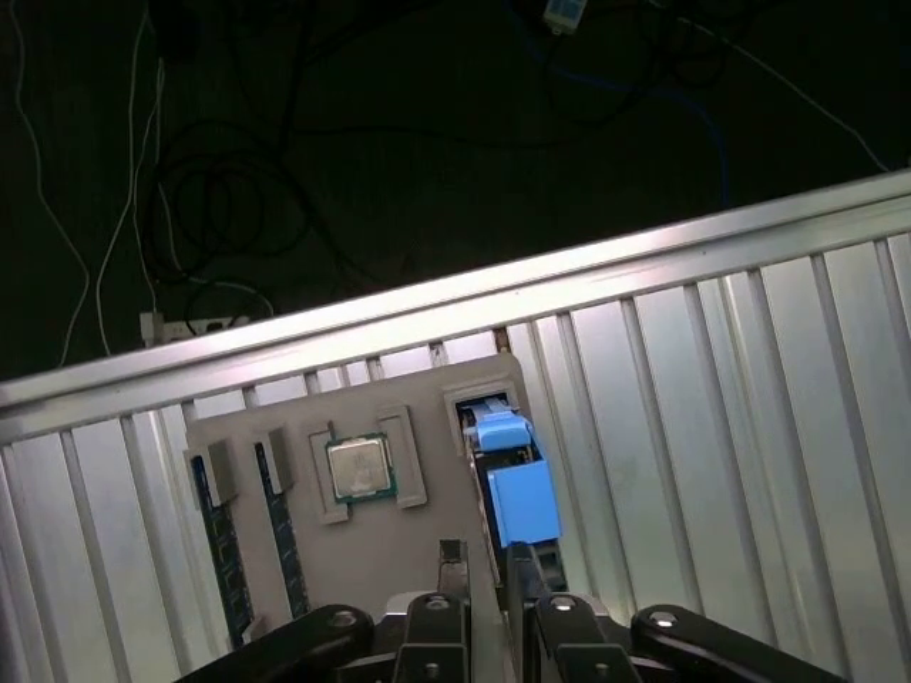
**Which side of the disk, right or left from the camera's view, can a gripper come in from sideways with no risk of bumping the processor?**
right

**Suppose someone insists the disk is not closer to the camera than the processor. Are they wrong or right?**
wrong

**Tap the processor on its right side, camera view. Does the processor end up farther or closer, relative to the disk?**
farther

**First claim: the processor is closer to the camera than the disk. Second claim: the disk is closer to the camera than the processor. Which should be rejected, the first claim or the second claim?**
the first claim

